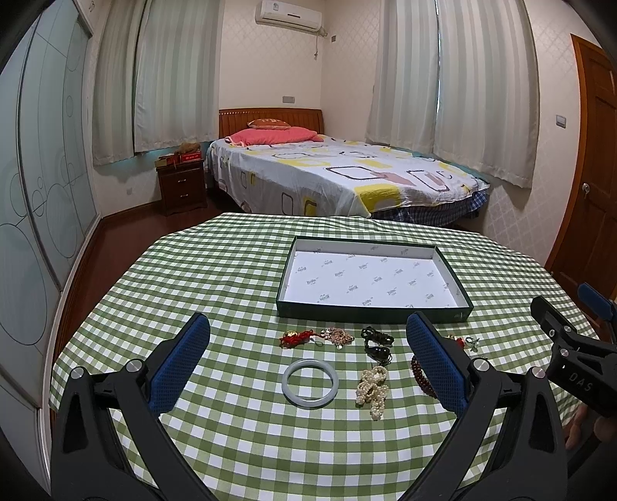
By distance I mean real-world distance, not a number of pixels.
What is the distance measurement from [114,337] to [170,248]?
0.955 feet

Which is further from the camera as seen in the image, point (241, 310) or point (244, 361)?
point (241, 310)

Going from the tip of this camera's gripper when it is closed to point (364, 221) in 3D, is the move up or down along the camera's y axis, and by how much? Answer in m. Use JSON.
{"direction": "up", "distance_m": 0.115}

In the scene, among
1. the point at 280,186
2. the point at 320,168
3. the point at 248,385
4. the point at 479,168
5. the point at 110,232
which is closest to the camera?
the point at 248,385

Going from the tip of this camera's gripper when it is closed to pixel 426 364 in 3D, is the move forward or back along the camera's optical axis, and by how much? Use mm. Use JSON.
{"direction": "back", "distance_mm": 45}

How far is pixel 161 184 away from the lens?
179.0 cm

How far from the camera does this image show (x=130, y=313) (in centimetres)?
32.8

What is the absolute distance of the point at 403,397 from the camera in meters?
0.235

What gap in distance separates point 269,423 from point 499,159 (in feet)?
6.406

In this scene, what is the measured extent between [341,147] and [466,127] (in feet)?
3.435

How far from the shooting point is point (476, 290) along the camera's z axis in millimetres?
412

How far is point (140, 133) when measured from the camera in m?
1.620

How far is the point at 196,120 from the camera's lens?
193.5cm

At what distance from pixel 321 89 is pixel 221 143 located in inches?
63.11

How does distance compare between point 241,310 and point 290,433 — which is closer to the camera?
point 290,433

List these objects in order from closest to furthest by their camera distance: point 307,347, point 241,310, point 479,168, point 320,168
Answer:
point 307,347
point 241,310
point 320,168
point 479,168

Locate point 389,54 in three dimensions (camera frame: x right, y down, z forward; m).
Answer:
(0.769, -1.857, 1.607)

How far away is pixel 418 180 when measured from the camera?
3.504ft

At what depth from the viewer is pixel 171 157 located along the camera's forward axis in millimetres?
1797

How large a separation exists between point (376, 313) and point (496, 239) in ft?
5.892

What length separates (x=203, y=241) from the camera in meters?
0.563

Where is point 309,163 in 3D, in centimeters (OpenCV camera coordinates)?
(0.0, -40.0, 106.9)

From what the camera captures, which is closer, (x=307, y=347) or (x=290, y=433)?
(x=290, y=433)

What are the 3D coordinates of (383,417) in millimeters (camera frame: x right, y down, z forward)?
(86, 196, 215)

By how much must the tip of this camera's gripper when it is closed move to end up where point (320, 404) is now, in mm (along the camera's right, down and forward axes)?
(13, 144, 101)

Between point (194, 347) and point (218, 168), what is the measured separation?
81.89 inches

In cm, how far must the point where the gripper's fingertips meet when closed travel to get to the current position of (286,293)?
28.2
